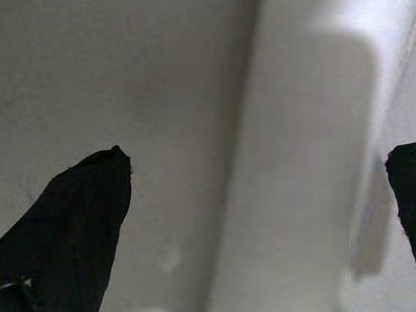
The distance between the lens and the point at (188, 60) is 11.5 centimeters.
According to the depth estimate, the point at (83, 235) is 7.4 centimeters from the camera.
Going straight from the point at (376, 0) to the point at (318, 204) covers 5.7 centimeters.
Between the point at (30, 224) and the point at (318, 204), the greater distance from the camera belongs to the point at (318, 204).
